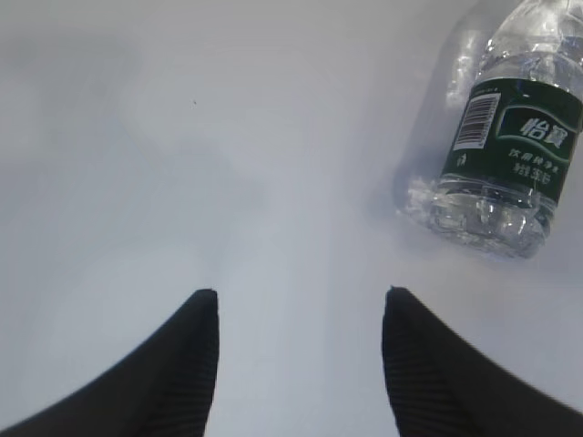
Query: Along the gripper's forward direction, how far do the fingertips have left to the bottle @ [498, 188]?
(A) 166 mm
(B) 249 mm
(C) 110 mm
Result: C
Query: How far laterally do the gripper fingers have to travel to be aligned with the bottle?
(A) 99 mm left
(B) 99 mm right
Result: B
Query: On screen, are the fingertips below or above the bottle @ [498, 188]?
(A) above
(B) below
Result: B
